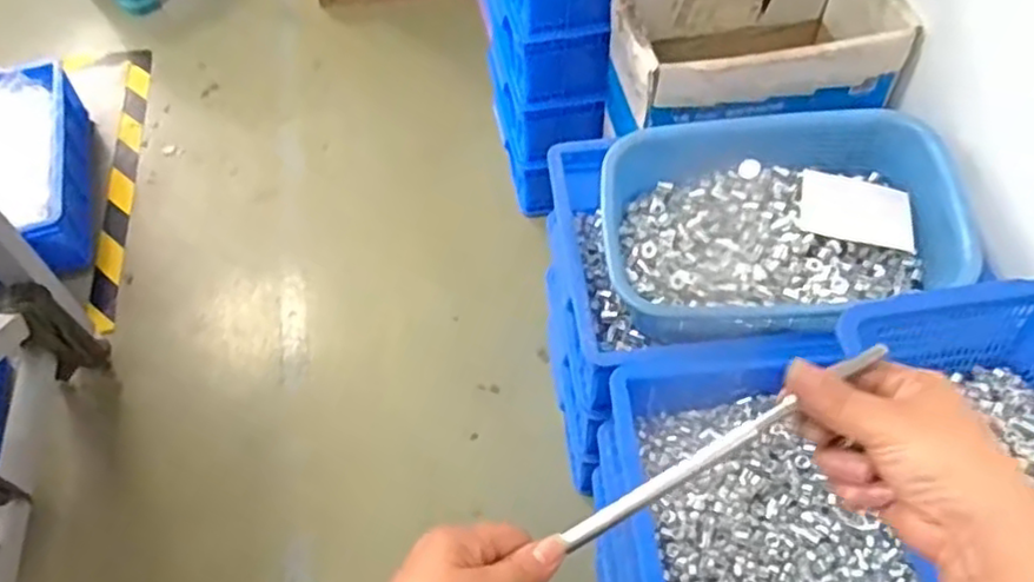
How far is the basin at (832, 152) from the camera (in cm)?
77.0
